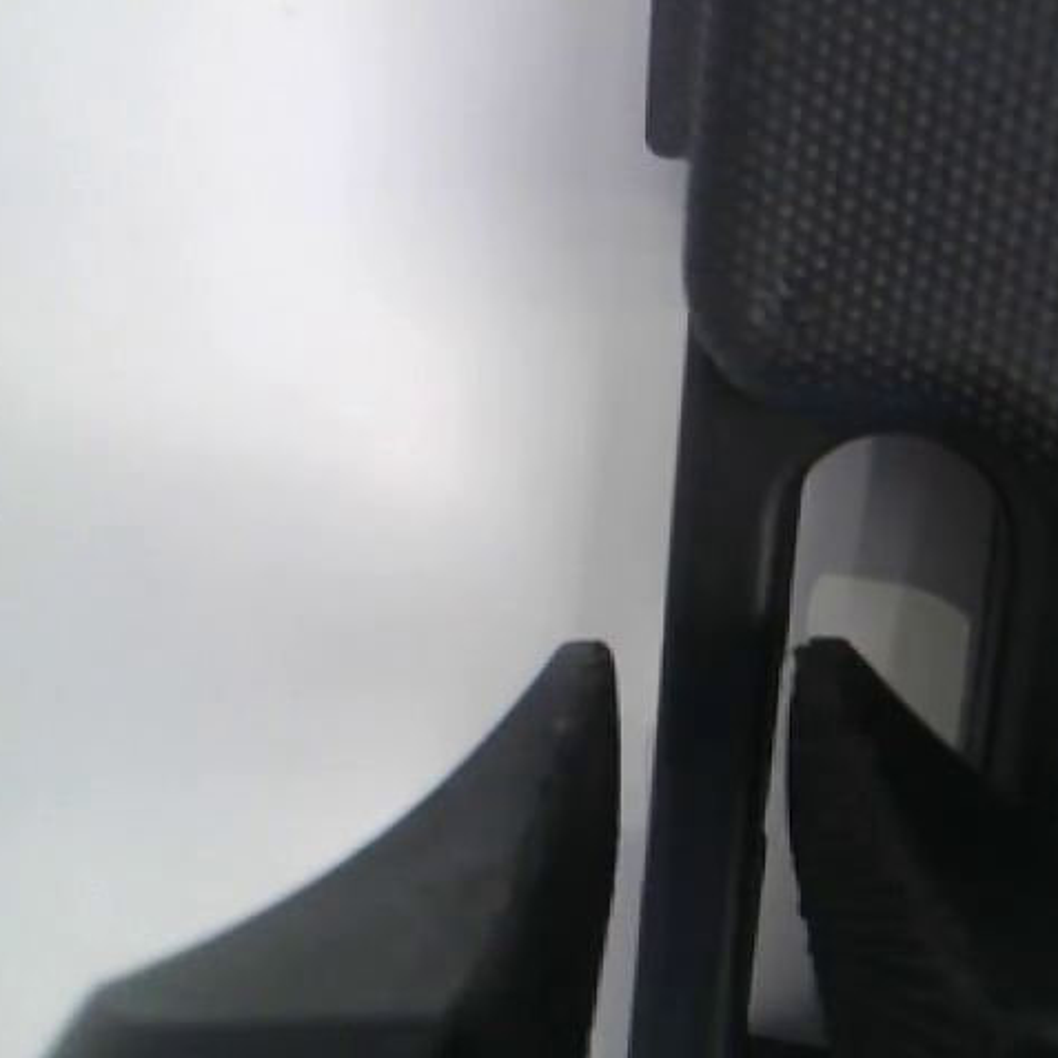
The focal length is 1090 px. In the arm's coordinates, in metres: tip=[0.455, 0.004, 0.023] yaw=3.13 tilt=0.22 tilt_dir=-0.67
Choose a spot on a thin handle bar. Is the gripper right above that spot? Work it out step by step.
Thin handle bar: at (717, 504)
Where the gripper would land: (714, 741)
Offset right in the picture ≈ 0.000 m
Offset up in the picture ≈ 0.028 m
Picture right, in the arm's axes = (cos(yaw), sin(yaw)) = (cos(3.13), sin(3.13)) = (-1.000, 0.012)
Picture up, in the arm's axes = (-sin(yaw), cos(yaw)) = (-0.012, -1.000)
Move = offset right * picture right + offset up * picture up = 0.000 * (-1.000, 0.012) + 0.028 * (-0.012, -1.000) = (0.000, -0.028) m
Goal = tip + move = (0.455, 0.004) + (0.000, -0.028) = (0.455, -0.024) m
Distance to move = sqrt(0.000^2 + (-0.028)^2) = 0.028 m
Lined up (within 0.02 m)? 0.028 >= 0.02, so no
